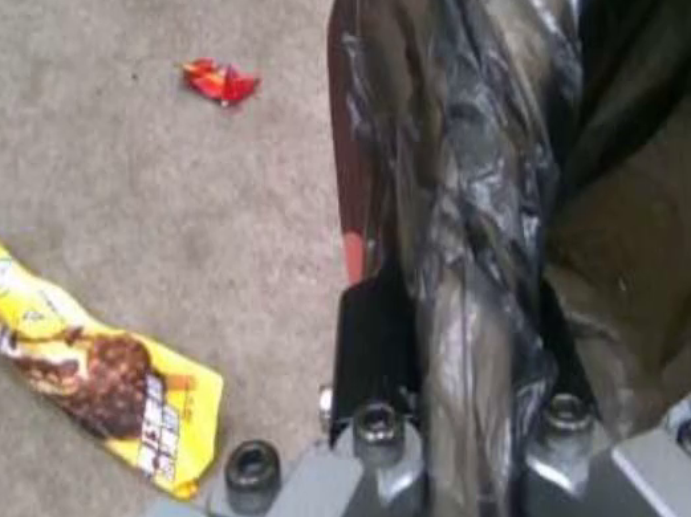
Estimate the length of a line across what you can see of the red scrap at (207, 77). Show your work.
Real size ~ 6.4 cm
Endpoints: (184, 67), (249, 95)
Size in pixels = sqrt((249 - 184)**2 + (95 - 67)**2) = 71 px
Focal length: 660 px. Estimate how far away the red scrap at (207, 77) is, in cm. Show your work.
Depth = focal length * real size / size in pixels = 660 * 6.4 / 71 = 59.5 cm
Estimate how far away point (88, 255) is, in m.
0.498
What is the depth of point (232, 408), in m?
0.468
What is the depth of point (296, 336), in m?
0.514
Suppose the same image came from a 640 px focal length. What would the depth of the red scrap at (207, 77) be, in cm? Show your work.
Depth = focal length * real size / size in pixels = 640 * 6.4 / 71 = 57.7 cm
